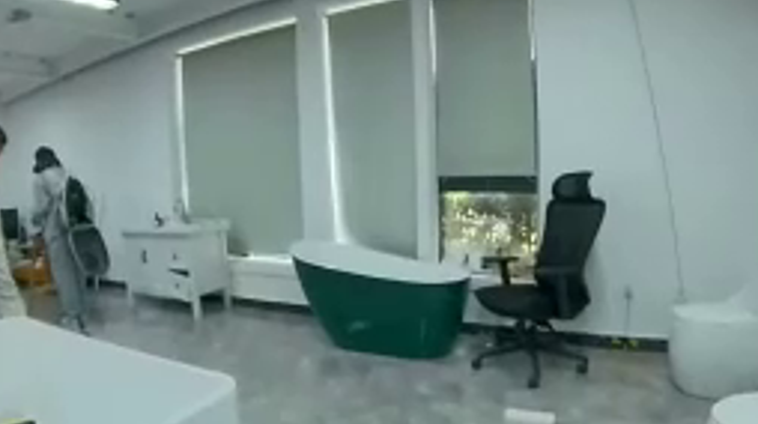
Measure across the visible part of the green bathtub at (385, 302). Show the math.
True size ≈ 103.4 cm
Edges: (299, 285), (460, 318)
Apparent size = sqrt((460 - 299)^2 + (318 - 285)^2) = 164 px
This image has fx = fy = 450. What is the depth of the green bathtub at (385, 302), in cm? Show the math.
Distance = focal length * true size / apparent size = 450 * 103.4 / 164 = 283.7 cm
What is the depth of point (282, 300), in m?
3.74
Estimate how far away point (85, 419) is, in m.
1.53
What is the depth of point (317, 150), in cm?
360.0
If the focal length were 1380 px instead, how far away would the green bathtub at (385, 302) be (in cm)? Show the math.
Distance = focal length * true size / apparent size = 1380 * 103.4 / 164 = 870.1 cm
